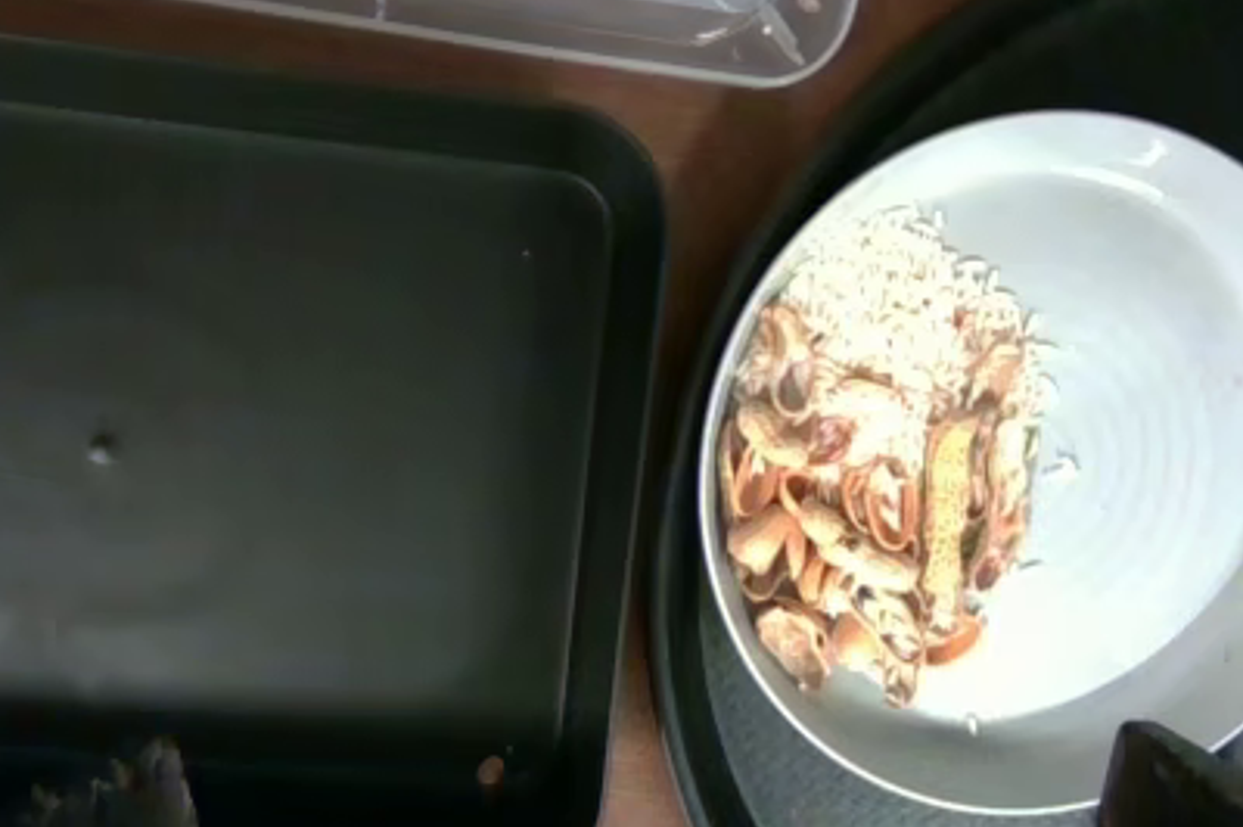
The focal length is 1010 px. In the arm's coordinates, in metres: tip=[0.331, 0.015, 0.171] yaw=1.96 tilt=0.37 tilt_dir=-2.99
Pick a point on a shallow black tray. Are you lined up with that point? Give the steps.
Shallow black tray: pixel (160, 340)
Where the gripper would land: (591, 488)
Offset right in the picture ≈ -0.109 m
Offset up in the picture ≈ 0.038 m
Picture right, in the arm's axes = (cos(yaw), sin(yaw)) = (cos(1.96), sin(1.96)) = (-0.379, 0.925)
Picture up, in the arm's axes = (-sin(yaw), cos(yaw)) = (-0.925, -0.379)
Move = offset right × picture right + offset up × picture up = -0.109 × (-0.379, 0.925) + 0.038 × (-0.925, -0.379) = (0.006, -0.115) m
New position = tip + move = (0.331, 0.015) + (0.006, -0.115) = (0.337, -0.100) m
Distance to move = √(0.006² + (-0.115)²) = 0.115 m
Lined up (within 0.02 m)? 0.115 ≥ 0.02, so no
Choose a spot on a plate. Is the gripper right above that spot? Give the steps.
Plate: pixel (1166, 598)
Where the gripper would land: (591, 488)
Offset right in the picture ≈ 0.166 m
Offset up in the picture ≈ -0.032 m
Picture right, in the arm's axes = (cos(yaw), sin(yaw)) = (cos(1.96), sin(1.96)) = (-0.379, 0.925)
Picture up, in the arm's axes = (-sin(yaw), cos(yaw)) = (-0.925, -0.379)
Move = offset right × picture right + offset up × picture up = 0.166 × (-0.379, 0.925) + (-0.032) × (-0.925, -0.379) = (-0.033, 0.166) m
New position = tip + move = (0.331, 0.015) + (-0.033, 0.166) = (0.298, 0.181) m
Distance to move = √((-0.033)² + 0.166²) = 0.169 m
Lined up (within 0.02 m)? 0.169 ≥ 0.02, so no
